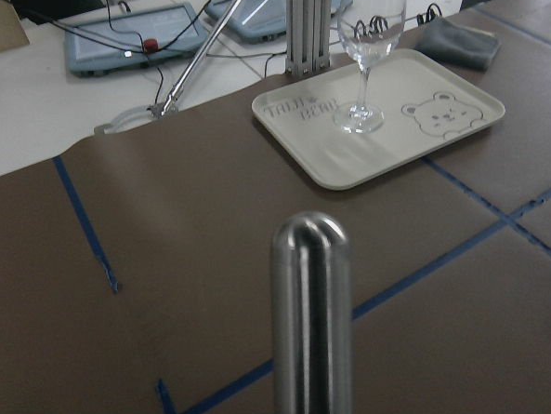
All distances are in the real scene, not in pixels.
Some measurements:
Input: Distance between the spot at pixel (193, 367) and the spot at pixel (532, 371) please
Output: Just about 29.4 cm.
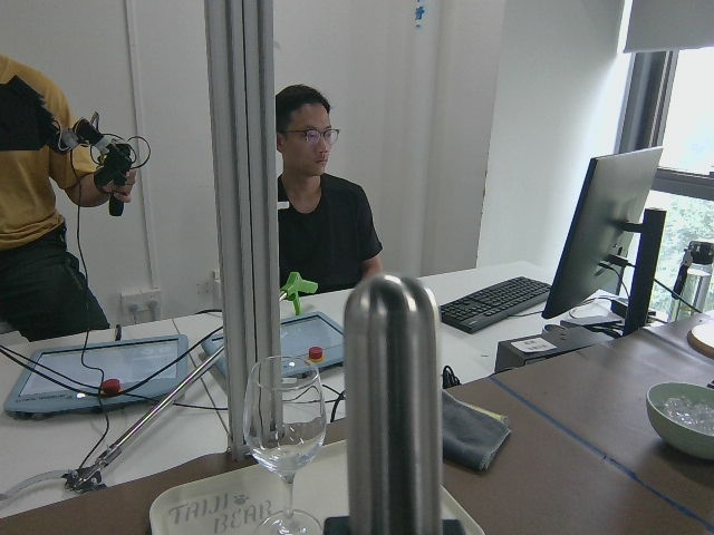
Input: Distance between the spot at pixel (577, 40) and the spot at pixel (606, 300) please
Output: Just about 148.8 cm.
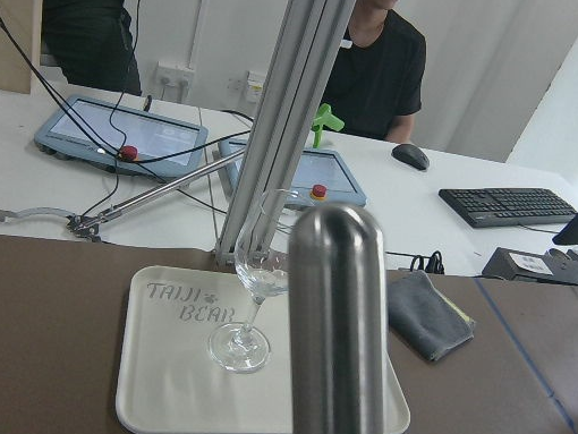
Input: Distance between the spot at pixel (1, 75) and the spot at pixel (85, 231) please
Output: Just about 51.5 cm.
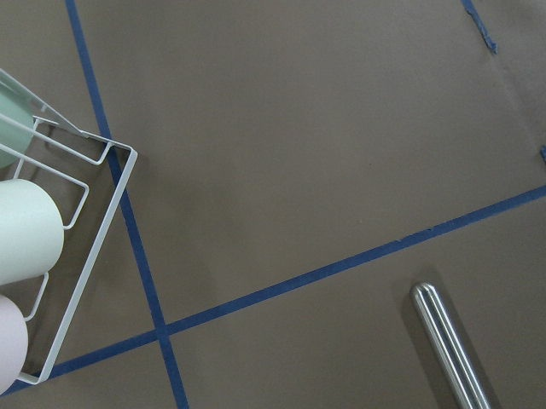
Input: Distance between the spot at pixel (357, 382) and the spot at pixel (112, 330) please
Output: Just about 22.6 cm.
